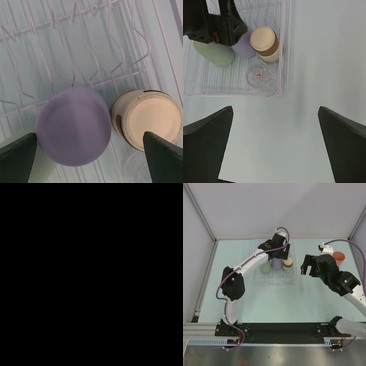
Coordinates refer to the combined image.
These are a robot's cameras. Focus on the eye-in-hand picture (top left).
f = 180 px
Input: Align with the lavender cup near (73, 126): left or right?
Output: left
